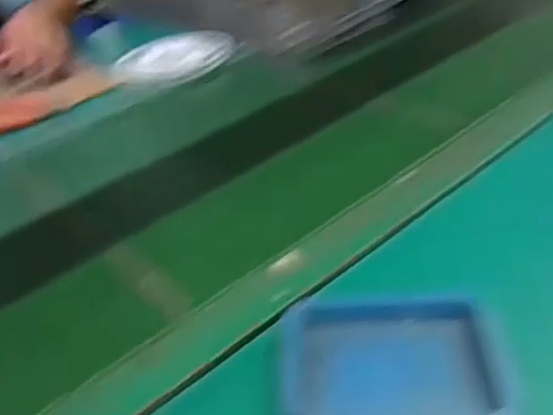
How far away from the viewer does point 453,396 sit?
414mm

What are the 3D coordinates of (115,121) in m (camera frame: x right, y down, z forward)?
(-0.254, -0.136, 0.974)

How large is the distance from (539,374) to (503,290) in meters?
0.071

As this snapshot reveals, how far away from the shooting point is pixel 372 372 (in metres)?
0.426

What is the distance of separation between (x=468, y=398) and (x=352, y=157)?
40.6 centimetres

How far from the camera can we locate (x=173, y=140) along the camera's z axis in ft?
3.383

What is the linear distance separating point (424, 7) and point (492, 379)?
0.835 m

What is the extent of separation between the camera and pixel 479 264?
53.5 cm

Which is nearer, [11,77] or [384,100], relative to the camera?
[384,100]

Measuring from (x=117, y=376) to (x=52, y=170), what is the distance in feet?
1.665

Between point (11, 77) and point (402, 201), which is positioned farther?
point (11, 77)

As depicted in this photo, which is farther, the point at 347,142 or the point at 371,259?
the point at 347,142

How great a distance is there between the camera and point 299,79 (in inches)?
39.37

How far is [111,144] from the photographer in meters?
0.974

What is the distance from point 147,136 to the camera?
1010 mm

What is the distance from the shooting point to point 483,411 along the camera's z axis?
40.7 centimetres

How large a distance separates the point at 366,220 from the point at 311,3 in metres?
0.674

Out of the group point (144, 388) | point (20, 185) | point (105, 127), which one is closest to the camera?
point (144, 388)

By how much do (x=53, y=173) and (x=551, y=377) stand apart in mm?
715

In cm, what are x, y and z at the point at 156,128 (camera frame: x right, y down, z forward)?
(-19.8, -13.0, 101.3)

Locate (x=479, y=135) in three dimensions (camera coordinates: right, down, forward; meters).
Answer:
(0.236, -0.084, 0.723)

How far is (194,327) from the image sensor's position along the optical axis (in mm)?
500

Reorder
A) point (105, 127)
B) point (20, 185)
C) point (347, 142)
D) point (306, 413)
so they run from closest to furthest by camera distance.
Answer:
point (306, 413) → point (347, 142) → point (20, 185) → point (105, 127)
